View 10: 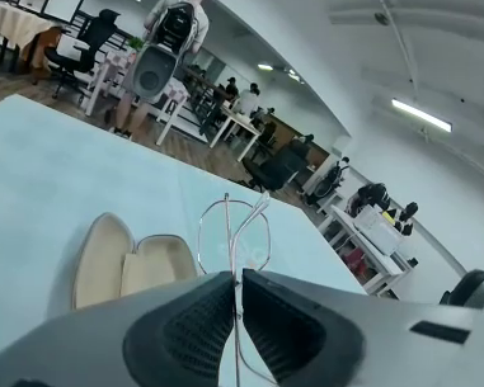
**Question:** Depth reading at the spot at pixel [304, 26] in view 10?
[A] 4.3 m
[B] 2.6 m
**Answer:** [B] 2.6 m

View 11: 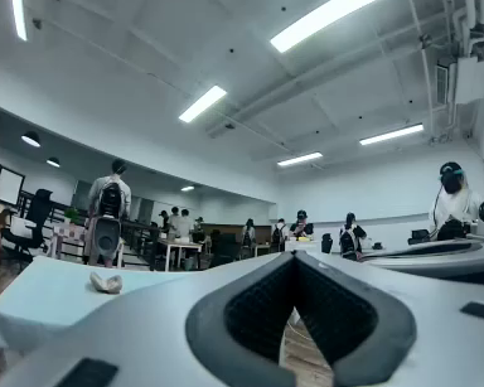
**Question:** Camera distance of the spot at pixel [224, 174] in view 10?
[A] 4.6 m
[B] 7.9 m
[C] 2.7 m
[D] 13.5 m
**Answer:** [C] 2.7 m

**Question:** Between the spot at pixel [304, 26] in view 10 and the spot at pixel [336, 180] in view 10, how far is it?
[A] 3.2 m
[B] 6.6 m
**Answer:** [A] 3.2 m

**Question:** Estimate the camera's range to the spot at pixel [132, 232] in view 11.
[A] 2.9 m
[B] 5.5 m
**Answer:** [B] 5.5 m

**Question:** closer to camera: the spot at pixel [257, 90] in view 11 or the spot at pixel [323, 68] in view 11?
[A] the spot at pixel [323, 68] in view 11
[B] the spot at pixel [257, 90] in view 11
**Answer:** [A] the spot at pixel [323, 68] in view 11

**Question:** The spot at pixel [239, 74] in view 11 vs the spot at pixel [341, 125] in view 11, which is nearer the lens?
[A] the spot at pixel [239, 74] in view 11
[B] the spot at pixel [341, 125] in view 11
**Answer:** [A] the spot at pixel [239, 74] in view 11

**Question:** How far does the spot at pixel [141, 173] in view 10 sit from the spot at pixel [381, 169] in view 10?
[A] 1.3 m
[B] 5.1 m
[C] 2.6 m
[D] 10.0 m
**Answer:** [B] 5.1 m

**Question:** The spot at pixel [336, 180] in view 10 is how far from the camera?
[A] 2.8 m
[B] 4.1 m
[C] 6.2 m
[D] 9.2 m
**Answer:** [B] 4.1 m

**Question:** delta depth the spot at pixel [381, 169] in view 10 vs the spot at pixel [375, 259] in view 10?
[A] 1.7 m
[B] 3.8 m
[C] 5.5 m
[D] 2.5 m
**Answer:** [D] 2.5 m

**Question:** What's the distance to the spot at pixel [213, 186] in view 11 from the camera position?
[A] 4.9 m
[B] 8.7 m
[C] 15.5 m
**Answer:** [A] 4.9 m

